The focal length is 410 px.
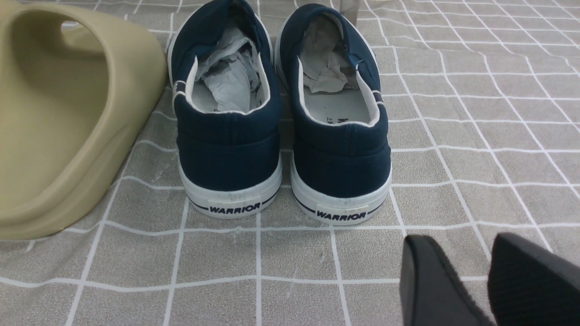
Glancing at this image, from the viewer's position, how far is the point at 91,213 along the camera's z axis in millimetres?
269

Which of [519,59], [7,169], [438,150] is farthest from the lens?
[519,59]

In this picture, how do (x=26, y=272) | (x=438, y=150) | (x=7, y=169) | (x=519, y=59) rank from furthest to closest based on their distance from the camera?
(x=519, y=59) → (x=438, y=150) → (x=7, y=169) → (x=26, y=272)

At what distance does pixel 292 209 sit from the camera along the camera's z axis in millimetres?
286

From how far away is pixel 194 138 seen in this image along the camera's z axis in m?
0.244

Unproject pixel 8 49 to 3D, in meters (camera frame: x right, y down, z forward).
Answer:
(-0.212, -0.088, 0.300)

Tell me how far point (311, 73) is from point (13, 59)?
0.778 feet

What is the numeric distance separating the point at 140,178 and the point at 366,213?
0.161 metres

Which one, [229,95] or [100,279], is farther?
[229,95]

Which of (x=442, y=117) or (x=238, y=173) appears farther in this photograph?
(x=442, y=117)

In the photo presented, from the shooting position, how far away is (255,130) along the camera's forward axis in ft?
0.781

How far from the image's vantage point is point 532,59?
47.9 cm

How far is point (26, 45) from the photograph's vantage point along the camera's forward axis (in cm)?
32.5

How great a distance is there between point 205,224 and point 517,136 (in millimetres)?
283

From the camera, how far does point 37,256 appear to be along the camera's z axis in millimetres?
241

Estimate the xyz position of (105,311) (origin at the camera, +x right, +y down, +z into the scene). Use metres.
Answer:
(-0.103, 0.076, 0.221)

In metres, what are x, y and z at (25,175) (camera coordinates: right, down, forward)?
(-0.178, 0.003, 0.269)

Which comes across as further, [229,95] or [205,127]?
[229,95]

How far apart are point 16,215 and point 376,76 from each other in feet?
0.812

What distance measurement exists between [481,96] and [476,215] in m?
0.169

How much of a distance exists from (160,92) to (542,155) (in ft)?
1.092

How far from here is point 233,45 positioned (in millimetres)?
338

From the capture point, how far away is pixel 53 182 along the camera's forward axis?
24.7cm
